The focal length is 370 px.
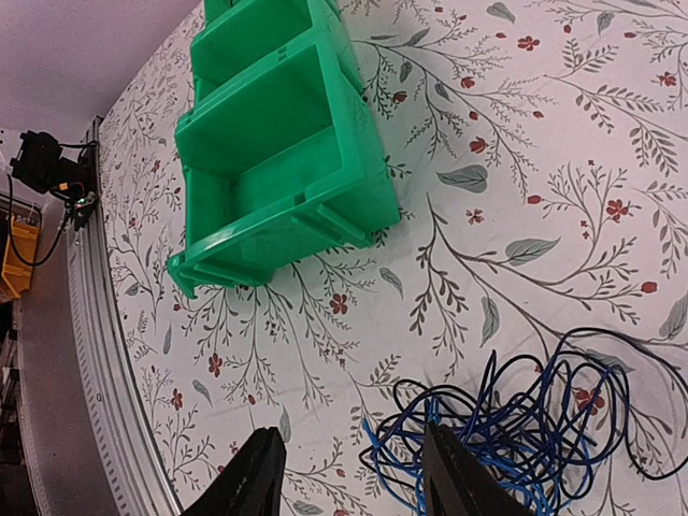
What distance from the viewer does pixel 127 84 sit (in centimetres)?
63.7

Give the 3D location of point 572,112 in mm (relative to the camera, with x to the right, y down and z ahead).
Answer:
(146, -92, 192)

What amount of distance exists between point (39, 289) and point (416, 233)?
764mm

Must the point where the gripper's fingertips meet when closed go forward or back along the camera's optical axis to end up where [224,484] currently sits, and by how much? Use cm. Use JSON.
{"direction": "back", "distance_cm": 2.9}

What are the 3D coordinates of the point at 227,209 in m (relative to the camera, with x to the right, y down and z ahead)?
(-0.103, -0.041, 0.307)

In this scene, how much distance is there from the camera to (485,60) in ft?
0.760

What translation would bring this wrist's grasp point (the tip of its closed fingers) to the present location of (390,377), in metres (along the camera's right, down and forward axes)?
(0.025, 0.020, 0.114)

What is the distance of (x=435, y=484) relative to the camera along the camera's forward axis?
0.080 metres

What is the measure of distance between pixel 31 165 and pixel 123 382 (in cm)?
38.2

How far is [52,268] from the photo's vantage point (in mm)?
548

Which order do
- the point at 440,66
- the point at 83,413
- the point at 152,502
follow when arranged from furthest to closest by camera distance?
the point at 83,413, the point at 152,502, the point at 440,66

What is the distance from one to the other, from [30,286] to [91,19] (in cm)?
58.5

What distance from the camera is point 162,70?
1.691ft

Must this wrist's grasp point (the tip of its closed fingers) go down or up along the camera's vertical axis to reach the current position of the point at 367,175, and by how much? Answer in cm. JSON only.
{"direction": "up", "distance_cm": 8.8}

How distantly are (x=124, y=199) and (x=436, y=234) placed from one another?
1.403 ft

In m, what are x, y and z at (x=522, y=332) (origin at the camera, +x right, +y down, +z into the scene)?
(0.096, 0.041, 0.179)

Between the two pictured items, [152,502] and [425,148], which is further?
[152,502]

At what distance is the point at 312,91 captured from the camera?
23.9 cm

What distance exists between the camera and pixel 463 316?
7.77 inches

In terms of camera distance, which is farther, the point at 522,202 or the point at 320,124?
the point at 320,124

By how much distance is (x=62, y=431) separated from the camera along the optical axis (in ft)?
1.310

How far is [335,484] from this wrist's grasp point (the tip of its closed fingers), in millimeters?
144

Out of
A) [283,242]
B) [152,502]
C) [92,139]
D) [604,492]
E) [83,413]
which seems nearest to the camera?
[604,492]

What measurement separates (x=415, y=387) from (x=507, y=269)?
8.5 cm

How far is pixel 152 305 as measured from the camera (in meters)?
0.340

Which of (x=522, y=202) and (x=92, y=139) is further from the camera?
(x=92, y=139)

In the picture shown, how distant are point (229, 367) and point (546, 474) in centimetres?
23.1
